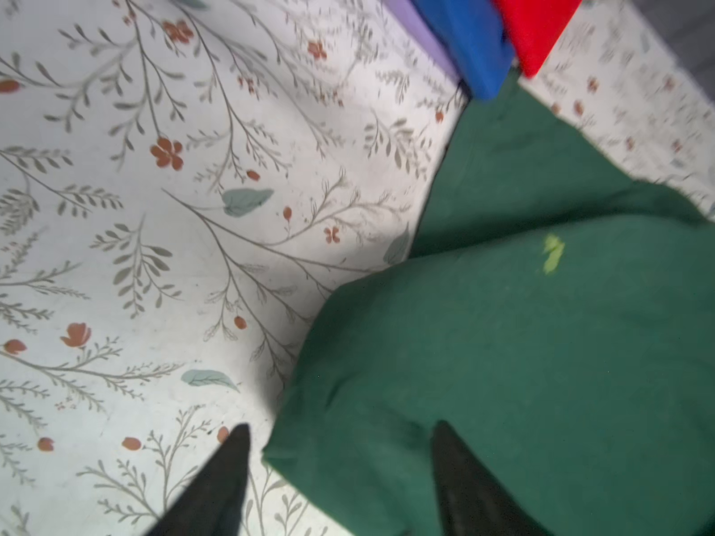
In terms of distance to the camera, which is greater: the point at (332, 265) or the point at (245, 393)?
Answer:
point at (332, 265)
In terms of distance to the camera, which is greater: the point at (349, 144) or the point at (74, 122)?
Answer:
point at (349, 144)
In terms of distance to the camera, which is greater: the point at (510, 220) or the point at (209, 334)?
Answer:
point at (510, 220)
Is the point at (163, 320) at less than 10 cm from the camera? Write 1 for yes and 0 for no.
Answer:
0
